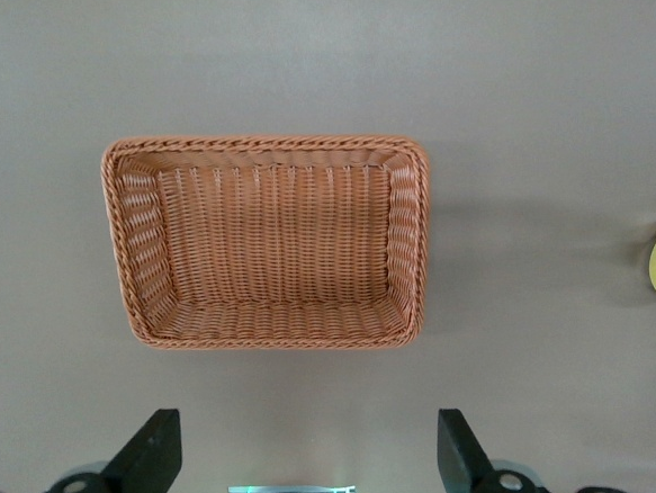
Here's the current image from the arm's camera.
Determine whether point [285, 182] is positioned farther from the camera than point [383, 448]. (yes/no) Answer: no
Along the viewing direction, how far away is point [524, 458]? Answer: 0.632 m
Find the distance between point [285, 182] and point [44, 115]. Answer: 0.283 m
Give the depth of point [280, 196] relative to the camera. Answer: 0.521 m
